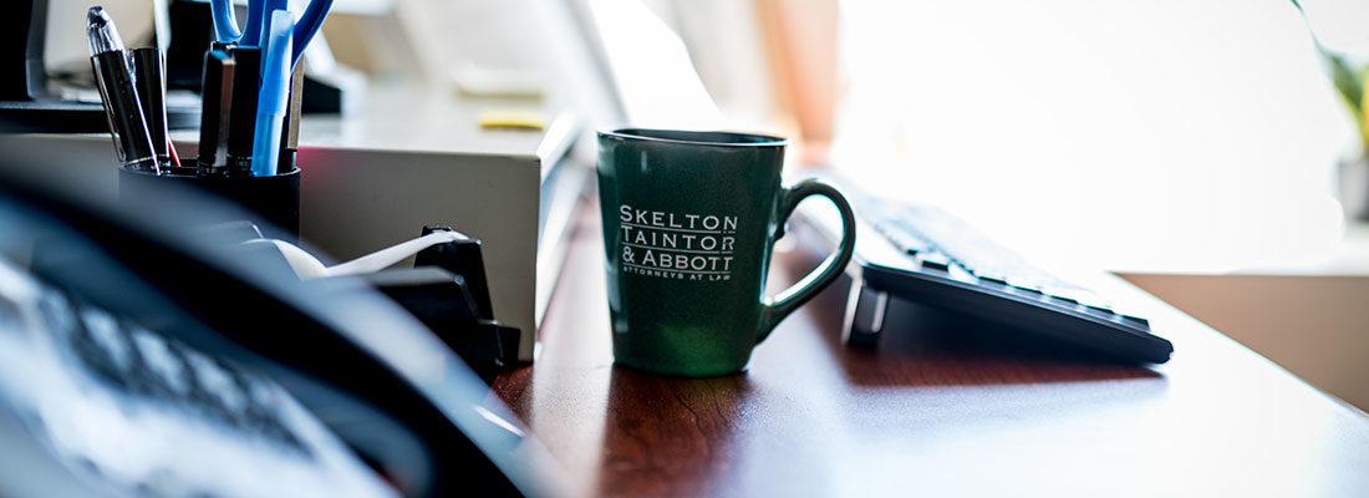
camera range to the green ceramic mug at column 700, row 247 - 68.4 cm.
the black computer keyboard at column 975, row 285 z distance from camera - 76.9 cm.
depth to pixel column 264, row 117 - 63.1 cm.
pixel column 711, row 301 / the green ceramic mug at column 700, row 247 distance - 2.8 cm.
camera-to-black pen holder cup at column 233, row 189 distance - 62.7 cm.
